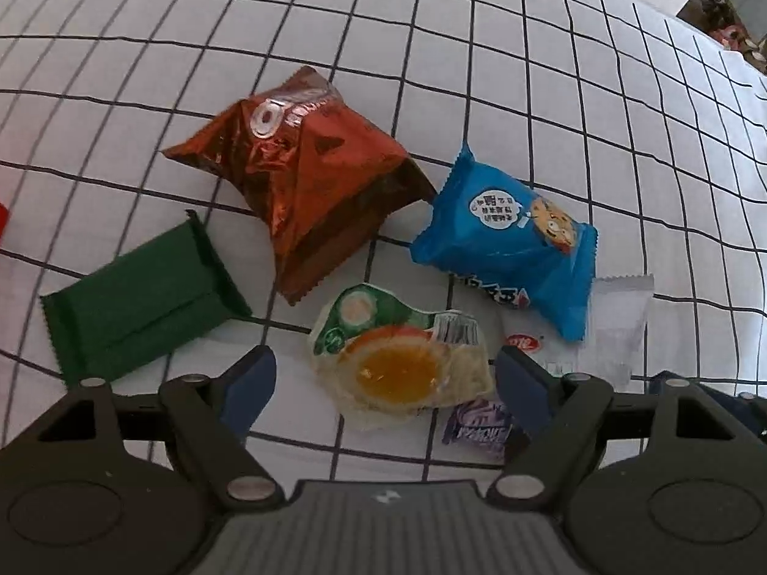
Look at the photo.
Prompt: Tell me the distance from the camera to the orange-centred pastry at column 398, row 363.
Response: 0.16 m

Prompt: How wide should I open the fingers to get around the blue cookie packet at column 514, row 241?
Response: 0.05 m

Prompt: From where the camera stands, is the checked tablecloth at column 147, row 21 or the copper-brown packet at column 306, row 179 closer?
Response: the copper-brown packet

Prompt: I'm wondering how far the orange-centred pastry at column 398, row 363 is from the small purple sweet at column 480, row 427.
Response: 0.05 m

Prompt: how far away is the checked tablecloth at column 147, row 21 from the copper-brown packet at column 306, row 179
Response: 0.18 m

